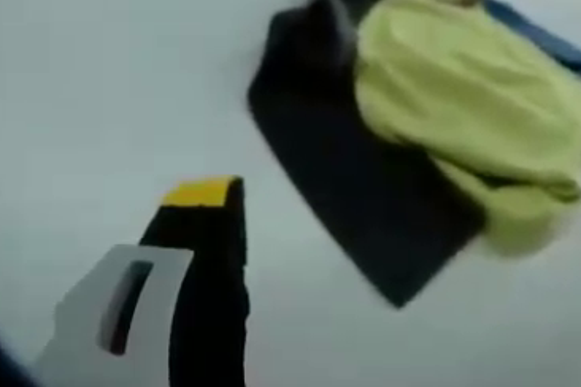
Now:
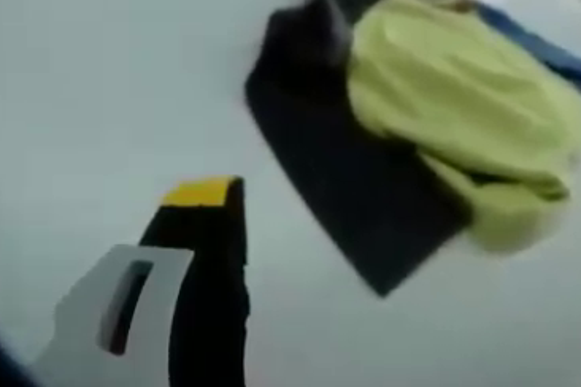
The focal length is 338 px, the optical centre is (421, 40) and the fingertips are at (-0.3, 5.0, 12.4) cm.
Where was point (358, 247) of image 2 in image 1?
[365, 252]
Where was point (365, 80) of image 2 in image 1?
[373, 81]
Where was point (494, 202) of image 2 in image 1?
[507, 205]
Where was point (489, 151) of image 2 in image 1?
[500, 152]
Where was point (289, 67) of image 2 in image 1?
[293, 69]
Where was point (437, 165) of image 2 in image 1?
[449, 169]
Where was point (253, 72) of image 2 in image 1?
[256, 76]
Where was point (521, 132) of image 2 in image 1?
[531, 130]
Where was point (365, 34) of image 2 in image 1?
[371, 33]
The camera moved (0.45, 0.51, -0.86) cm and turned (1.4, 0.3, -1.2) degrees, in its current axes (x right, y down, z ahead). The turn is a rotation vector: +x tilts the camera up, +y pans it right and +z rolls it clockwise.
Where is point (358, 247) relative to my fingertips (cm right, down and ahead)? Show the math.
In image 1: (365, 252)
Lens distortion: too large to triangulate
Depth ≈ 17.1 cm
Right of the camera ≈ -3.8 cm
Down from the camera ≈ 12.4 cm
From the fingertips = (right, down, depth) - fingertips = (-3.8, 12.4, 17.1) - (-0.3, 5.0, 12.4) = (-3.5, 7.4, 4.7) cm
Between the fingers? no
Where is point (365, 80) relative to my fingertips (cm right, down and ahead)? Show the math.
In image 1: (373, 81)
Lens distortion: small
With the camera's turn undone = (373, 81) rotated by (-1.4, -0.3, 1.2) degrees = (370, 88)
Shift in y = 88 - 80 = 8 px, too small to triangulate
Depth ≈ 26.7 cm
Right of the camera = (x - centre x) × depth / focal length = (365 - 421) × 26.7 / 338 = -4.4 cm
Down from the camera = (y - centre y) × depth / focal length = (80 - 40) × 26.7 / 338 = 3.2 cm
From the fingertips = (right, down, depth) - fingertips = (-4.4, 3.2, 26.7) - (-0.3, 5.0, 12.4) = (-4.1, -1.8, 14.3) cm
Between the fingers? no
